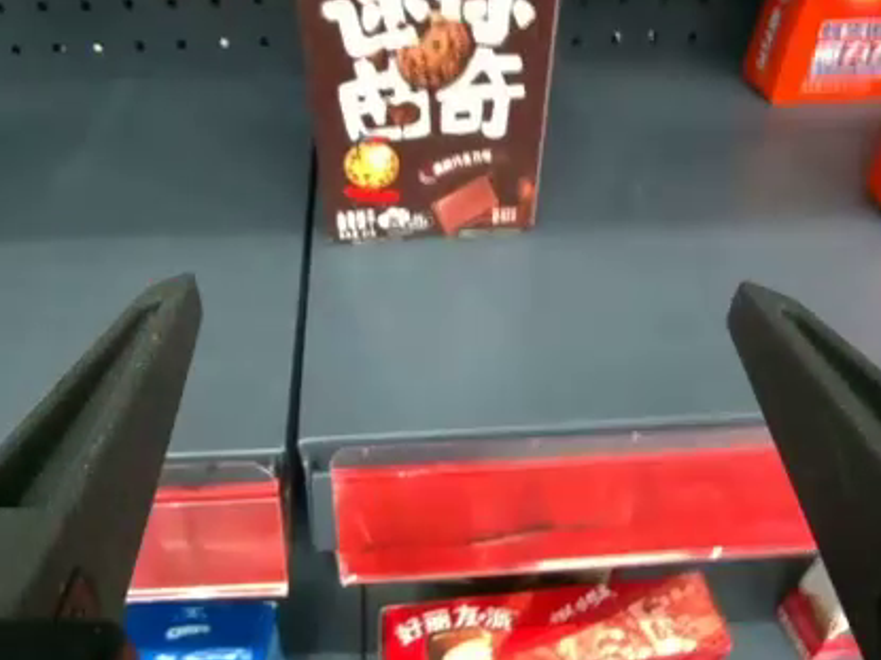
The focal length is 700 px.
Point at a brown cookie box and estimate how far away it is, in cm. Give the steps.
Position in the image: (429, 77)
Opposite edges: (308, 90), (546, 90)
Apparent size = 546 - 308 = 238 px
Physical size ≈ 8.9 cm
Distance from the camera = focal length × physical size / apparent size = 700 × 8.9 / 238 = 26.2 cm
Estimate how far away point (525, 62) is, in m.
0.256
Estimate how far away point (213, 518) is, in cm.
22.1
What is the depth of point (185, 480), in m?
0.219
